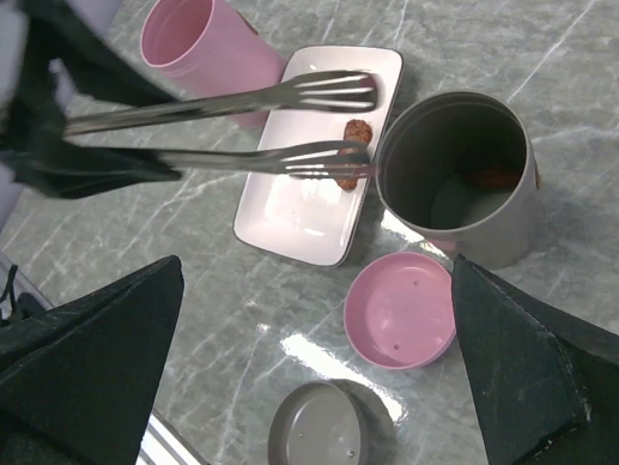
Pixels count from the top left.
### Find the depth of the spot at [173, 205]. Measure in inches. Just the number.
25.8

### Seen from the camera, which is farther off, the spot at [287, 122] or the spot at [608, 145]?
spot at [287, 122]

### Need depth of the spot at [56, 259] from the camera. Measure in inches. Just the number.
29.8

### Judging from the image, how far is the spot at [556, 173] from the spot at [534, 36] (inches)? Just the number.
5.9

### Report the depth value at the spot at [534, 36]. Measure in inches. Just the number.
18.1

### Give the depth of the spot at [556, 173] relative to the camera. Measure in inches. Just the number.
16.6

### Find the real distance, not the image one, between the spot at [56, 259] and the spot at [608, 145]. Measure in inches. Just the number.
30.0

